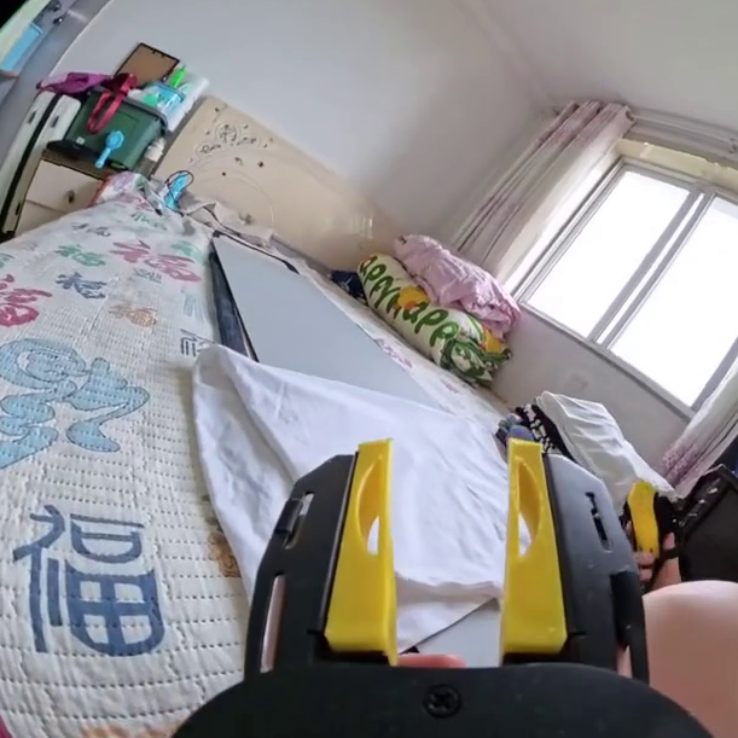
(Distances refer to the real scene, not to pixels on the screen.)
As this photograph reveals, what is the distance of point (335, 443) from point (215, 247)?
143.6cm

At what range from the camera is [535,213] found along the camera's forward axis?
2.839 meters

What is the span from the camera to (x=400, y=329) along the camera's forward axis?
101.15 inches

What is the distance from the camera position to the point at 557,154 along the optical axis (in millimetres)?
2830

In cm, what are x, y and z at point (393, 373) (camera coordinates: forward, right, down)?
(112.0, 7.8, 1.4)

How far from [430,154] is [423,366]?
2688 mm

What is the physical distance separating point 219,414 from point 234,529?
200mm

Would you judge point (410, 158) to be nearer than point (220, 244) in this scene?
No

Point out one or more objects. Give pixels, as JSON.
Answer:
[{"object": "large overexposed window", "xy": [666, 292]}]

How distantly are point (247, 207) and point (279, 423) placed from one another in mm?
2959

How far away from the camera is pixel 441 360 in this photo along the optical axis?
2386 mm

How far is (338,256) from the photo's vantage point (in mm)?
3402

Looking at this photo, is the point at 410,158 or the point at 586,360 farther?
the point at 410,158

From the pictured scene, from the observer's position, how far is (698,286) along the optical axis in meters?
1.897

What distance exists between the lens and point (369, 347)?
128.6 centimetres

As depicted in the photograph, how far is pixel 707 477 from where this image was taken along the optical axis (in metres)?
0.989

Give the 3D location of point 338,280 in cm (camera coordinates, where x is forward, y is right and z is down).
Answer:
(316.7, -29.4, -81.3)

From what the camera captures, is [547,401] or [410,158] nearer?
[547,401]
